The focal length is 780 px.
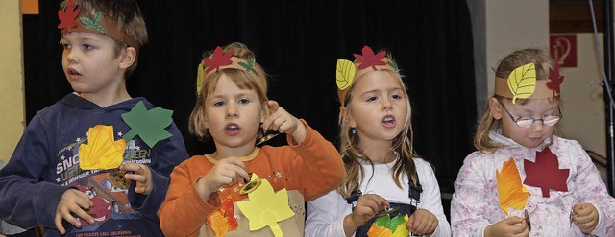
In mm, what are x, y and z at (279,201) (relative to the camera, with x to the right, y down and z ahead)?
(-80, 235, 2197)

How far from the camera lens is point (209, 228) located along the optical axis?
7.35 feet

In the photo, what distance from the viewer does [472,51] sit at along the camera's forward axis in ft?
18.1

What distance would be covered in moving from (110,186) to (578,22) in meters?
6.70

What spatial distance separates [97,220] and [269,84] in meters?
2.92

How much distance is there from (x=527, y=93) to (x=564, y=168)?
0.99 ft

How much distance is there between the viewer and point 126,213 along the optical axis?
2.35 m

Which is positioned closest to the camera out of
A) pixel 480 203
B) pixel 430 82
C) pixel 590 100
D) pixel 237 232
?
pixel 237 232

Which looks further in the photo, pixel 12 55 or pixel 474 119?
pixel 474 119

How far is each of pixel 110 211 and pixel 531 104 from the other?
1425 millimetres

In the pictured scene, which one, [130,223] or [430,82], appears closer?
[130,223]

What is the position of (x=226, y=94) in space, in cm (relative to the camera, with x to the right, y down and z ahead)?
(-24, -7, 228)

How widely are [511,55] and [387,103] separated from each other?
22.8 inches

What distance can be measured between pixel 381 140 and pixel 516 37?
10.5 feet

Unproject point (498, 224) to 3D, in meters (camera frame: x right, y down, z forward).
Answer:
(0.60, 0.33, 2.47)

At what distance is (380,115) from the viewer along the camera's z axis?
254 cm

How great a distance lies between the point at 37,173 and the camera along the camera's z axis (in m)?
2.32

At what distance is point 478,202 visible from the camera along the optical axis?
261cm

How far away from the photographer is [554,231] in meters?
2.57

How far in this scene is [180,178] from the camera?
225 cm

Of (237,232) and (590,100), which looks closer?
(237,232)

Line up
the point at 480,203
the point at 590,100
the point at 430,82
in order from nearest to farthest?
the point at 480,203
the point at 430,82
the point at 590,100

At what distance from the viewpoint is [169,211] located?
215cm
